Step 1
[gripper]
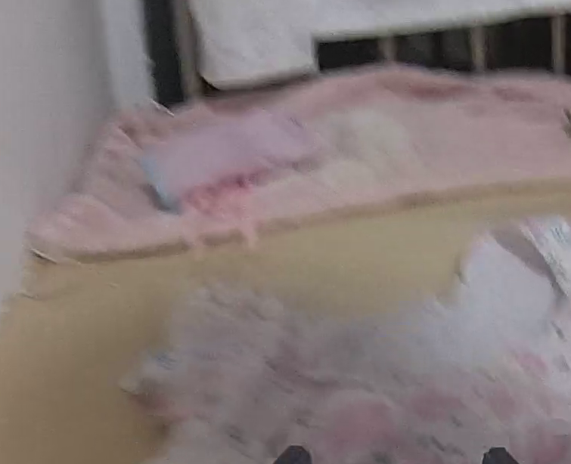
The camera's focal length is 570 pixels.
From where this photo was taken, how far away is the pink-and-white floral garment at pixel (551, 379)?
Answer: 22.5 centimetres
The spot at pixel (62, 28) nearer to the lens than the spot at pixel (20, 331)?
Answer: no
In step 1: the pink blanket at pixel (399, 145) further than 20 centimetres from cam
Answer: yes
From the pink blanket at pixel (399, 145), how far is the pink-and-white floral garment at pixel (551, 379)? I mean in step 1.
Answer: 30.2 centimetres
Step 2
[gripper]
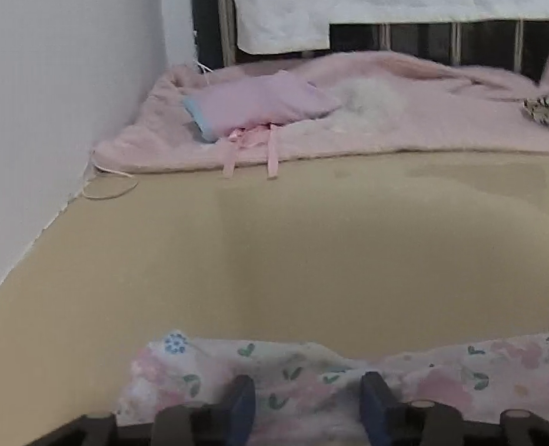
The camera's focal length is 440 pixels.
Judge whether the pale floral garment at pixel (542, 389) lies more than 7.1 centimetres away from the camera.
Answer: yes
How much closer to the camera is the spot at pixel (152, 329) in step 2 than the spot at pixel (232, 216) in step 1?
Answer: 23.3 centimetres
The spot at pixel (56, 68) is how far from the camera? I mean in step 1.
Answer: 58.0 centimetres
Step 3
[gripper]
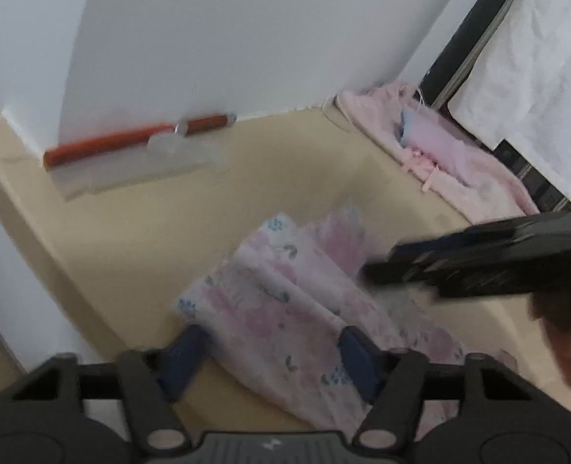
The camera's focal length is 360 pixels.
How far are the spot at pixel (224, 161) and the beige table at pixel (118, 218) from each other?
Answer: 11.5 centimetres
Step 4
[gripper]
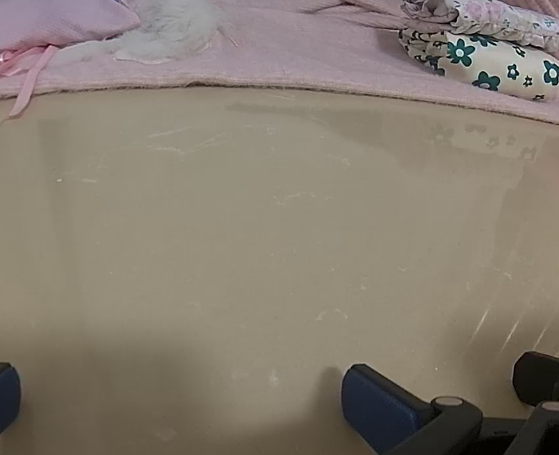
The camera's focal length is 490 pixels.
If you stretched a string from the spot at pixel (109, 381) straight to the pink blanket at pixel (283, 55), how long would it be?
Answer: 34.5 centimetres
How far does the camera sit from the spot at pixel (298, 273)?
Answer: 20.9 centimetres
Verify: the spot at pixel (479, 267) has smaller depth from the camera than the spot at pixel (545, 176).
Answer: yes
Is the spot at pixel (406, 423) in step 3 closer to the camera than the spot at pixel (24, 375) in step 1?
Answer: yes
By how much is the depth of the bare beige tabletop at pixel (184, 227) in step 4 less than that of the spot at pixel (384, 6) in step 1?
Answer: 42.8 centimetres
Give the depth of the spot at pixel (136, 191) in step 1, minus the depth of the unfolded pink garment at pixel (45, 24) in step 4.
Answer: 14.3 centimetres
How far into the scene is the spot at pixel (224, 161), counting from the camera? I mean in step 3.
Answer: 28.6 centimetres
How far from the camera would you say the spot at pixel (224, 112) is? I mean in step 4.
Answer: 33.8 centimetres
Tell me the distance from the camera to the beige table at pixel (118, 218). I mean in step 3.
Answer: 19.2 centimetres
